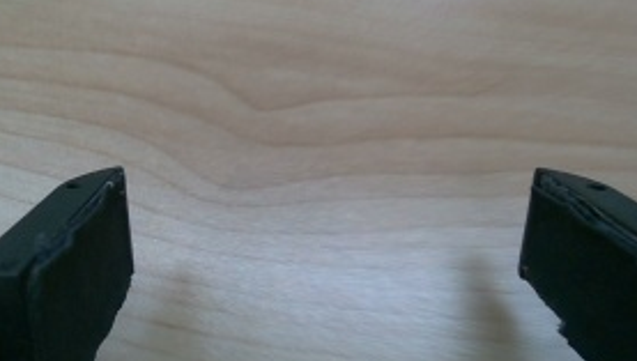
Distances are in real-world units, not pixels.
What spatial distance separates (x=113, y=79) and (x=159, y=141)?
0.088 feet

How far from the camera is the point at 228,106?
0.453 feet

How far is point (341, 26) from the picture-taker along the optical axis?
15.2cm

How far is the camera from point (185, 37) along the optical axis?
5.86 inches

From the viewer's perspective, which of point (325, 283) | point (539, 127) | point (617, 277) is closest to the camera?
point (617, 277)

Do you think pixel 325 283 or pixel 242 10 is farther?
pixel 242 10

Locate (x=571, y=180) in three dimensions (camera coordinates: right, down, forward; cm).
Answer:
(4.3, 0.0, 8.9)

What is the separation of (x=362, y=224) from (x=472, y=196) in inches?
1.13

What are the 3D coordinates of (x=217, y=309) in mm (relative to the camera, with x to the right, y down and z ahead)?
(-23, 29, 113)

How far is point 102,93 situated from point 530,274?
12.0cm

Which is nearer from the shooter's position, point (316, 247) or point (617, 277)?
point (617, 277)

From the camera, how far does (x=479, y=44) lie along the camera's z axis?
0.492ft

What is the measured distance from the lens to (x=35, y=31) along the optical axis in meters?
0.149

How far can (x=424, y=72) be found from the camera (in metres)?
0.145

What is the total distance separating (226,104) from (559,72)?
0.312ft

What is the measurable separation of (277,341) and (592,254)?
6.4 cm

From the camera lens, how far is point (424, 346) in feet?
0.366

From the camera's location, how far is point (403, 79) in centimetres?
14.4

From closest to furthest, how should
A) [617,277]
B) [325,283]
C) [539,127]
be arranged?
[617,277], [325,283], [539,127]

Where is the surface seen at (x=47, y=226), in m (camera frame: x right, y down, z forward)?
(-0.039, 0.007, 0.070)

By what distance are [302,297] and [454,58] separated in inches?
3.24

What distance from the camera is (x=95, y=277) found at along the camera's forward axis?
0.255ft

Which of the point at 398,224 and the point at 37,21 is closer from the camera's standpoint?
the point at 398,224
